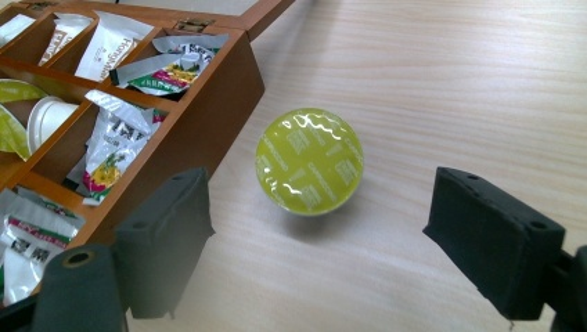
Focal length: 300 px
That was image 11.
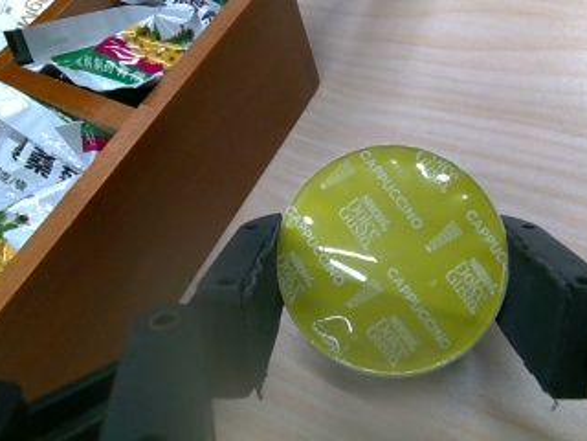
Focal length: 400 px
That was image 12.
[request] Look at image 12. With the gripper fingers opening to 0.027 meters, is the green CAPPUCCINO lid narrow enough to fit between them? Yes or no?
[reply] No.
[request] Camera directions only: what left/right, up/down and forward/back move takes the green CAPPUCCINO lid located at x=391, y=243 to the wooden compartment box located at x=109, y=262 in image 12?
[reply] 0.07 meters to the left, 0.01 meters down, 0.02 meters forward.
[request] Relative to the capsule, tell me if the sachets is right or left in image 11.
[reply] Left.
